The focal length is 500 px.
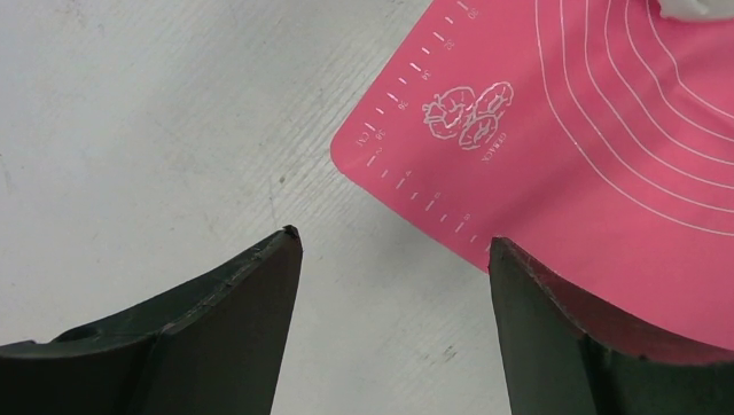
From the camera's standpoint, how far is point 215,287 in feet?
0.337

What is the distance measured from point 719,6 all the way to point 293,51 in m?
0.207

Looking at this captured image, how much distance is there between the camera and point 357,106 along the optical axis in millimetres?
257

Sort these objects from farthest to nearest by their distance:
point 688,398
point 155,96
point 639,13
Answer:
point 155,96, point 639,13, point 688,398

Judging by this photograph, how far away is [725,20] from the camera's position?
22.1 cm

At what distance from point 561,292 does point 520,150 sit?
0.166 meters

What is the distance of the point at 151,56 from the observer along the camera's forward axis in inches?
10.49

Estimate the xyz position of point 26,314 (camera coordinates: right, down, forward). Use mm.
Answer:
(-192, 61, 299)

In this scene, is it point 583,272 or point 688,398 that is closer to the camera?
point 688,398

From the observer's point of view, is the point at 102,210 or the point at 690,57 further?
the point at 102,210

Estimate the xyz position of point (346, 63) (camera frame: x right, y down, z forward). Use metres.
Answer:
(-0.010, -0.074, 0.254)

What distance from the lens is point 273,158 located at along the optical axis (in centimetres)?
26.7

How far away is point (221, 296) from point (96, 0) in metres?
0.237

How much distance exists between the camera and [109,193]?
11.07 inches

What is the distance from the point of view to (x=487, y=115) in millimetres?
249

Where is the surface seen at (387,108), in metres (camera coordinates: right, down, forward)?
(0.011, -0.051, 0.255)

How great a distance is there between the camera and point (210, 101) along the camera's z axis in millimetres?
266

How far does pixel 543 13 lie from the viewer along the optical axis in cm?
23.8

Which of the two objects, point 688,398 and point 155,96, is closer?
point 688,398

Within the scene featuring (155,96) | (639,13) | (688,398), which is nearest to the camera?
(688,398)

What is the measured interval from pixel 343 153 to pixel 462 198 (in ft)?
0.220

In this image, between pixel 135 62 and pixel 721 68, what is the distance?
0.989 ft

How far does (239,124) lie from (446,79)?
11.1cm
